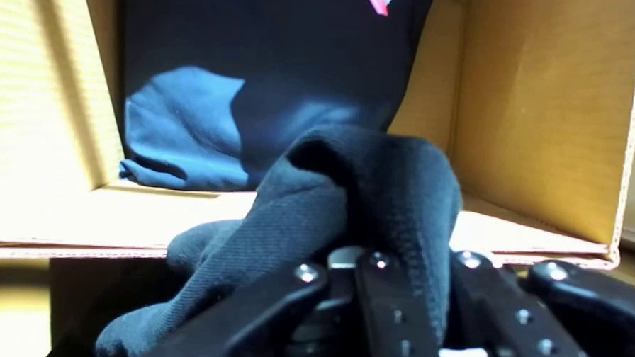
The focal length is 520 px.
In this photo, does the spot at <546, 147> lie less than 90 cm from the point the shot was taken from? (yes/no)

Yes.

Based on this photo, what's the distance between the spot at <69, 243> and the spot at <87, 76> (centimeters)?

16.5 cm.

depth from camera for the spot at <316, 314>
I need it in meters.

0.119 m.

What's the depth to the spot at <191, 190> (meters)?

0.431 m.

